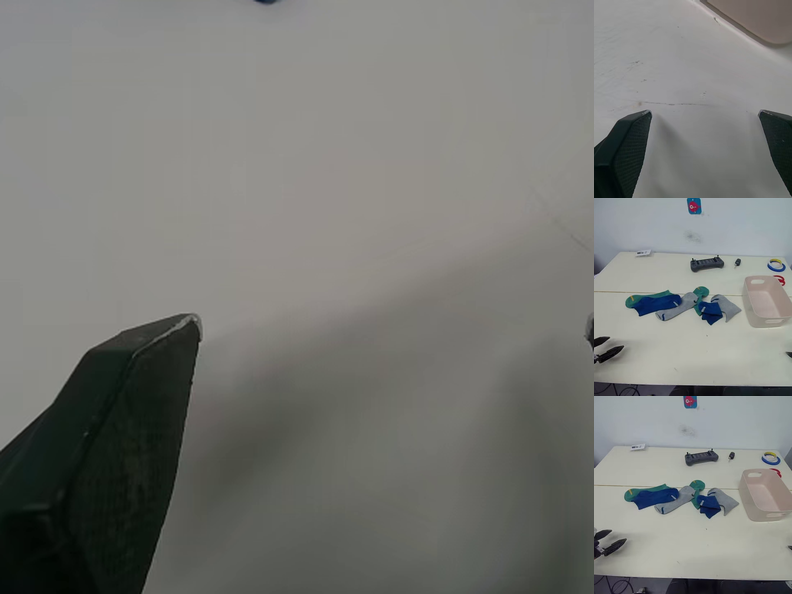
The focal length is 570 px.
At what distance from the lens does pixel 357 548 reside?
0.10 m

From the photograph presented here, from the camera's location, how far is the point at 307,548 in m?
0.10

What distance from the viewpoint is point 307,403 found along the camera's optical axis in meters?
0.12

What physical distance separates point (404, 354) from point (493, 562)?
0.04 meters

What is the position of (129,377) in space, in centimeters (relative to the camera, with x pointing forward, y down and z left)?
(7.3, 1.0, 2.1)

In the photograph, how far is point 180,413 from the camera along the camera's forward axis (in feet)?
0.30

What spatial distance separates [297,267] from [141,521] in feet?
0.24

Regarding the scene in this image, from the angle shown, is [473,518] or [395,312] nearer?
[473,518]

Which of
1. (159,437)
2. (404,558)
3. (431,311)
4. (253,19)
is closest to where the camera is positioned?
(159,437)

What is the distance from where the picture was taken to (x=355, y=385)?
0.12m

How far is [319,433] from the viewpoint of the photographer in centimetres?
11.5

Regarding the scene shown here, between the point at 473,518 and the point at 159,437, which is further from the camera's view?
the point at 473,518

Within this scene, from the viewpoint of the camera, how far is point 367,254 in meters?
0.14

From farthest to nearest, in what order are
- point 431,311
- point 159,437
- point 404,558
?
point 431,311 > point 404,558 > point 159,437

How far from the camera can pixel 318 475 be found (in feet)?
0.36

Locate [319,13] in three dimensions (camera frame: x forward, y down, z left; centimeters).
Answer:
(18.0, -9.1, -0.7)

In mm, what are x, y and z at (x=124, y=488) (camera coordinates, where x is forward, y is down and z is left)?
(70, 23, 20)

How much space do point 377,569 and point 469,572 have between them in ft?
0.05

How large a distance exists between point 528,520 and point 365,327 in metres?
0.05

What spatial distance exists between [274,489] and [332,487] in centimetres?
1.1

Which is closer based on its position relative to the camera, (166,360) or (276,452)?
(166,360)

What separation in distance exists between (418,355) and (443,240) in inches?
1.23

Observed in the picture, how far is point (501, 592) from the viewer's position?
0.10 metres
